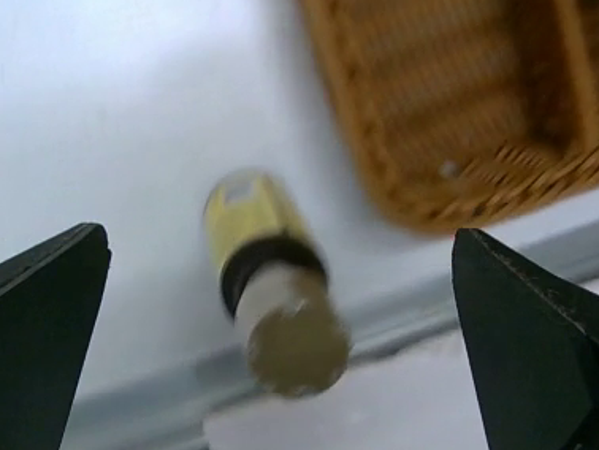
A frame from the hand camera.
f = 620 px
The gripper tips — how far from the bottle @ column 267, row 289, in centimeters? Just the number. 2.7
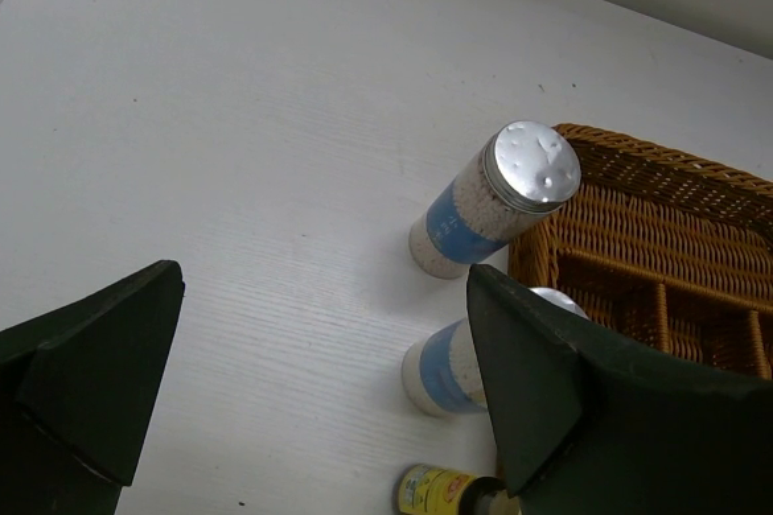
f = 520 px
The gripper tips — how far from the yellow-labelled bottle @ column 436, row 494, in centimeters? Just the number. 21.0
